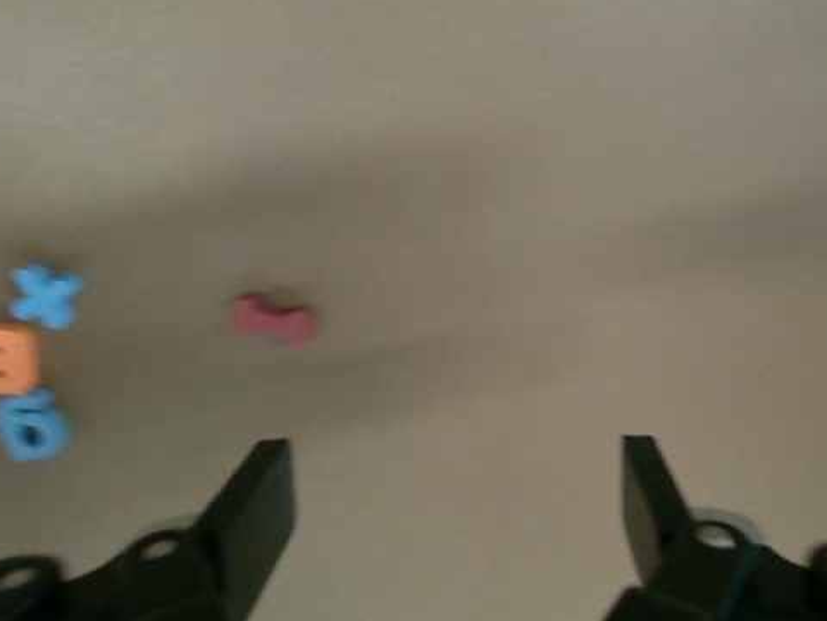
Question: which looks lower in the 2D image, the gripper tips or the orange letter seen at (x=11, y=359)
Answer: The gripper tips

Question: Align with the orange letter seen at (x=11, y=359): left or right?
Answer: Left

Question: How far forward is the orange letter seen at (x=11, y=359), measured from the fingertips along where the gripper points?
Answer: 5.1 inches

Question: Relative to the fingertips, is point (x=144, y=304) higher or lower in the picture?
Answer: Higher

